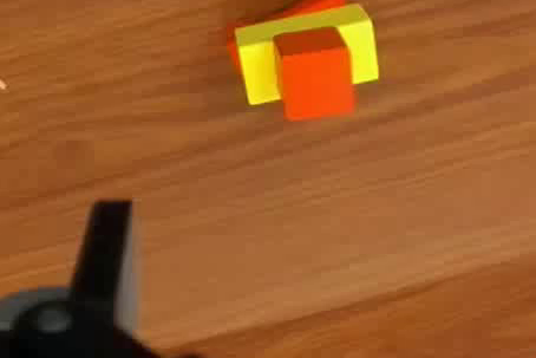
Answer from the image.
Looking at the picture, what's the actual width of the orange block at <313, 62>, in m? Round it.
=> Something like 0.03 m.
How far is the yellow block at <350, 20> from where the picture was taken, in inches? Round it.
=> Around 15 in.
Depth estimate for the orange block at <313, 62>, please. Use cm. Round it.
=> Depth: 36 cm.
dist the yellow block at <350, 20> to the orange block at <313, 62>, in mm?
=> Around 39 mm.
